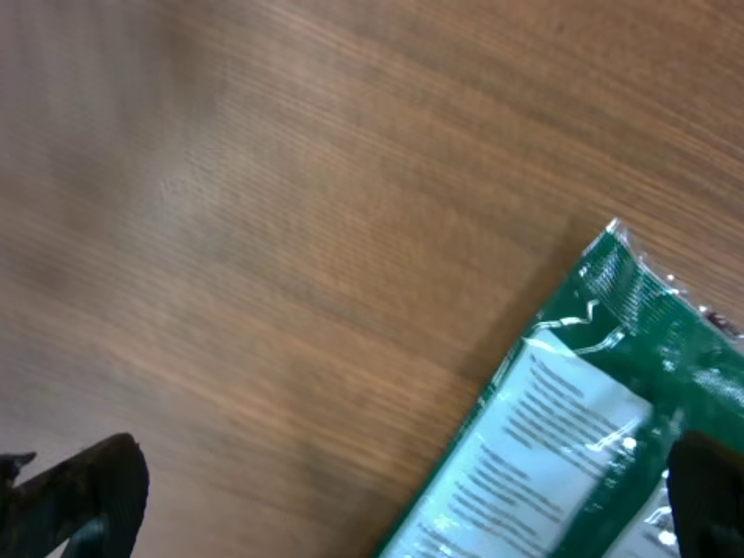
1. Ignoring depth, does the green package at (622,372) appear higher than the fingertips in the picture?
Yes.
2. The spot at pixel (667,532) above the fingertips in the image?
No.
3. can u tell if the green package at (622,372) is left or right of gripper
Going by the photo, right.
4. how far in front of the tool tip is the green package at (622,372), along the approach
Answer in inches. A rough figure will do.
Still 3 in.
